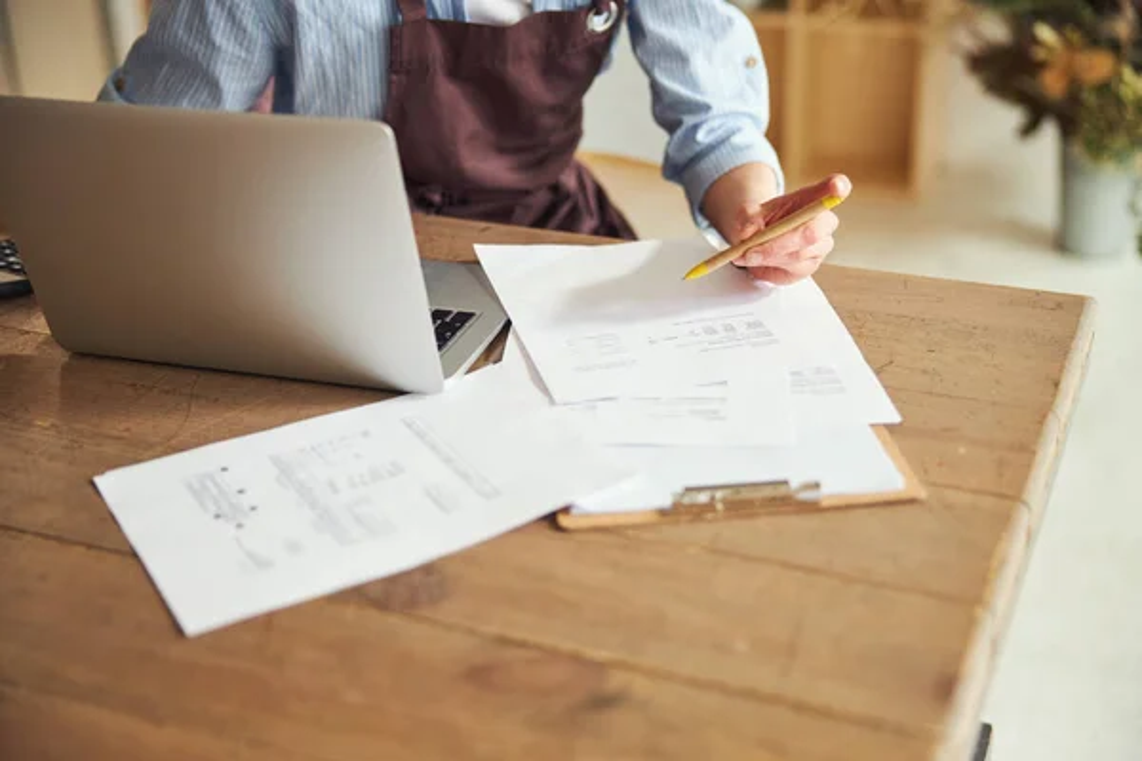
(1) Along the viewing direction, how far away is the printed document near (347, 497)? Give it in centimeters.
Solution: Looks like 121.3 centimeters.
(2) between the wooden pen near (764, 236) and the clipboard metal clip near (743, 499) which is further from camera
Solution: The wooden pen.
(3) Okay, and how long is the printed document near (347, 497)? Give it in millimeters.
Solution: 289 millimeters end to end.
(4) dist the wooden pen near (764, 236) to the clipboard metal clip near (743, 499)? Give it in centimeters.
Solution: Somewhere around 25.5 centimeters.
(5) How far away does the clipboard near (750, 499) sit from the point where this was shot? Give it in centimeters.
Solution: Estimated at 120.1 centimeters.
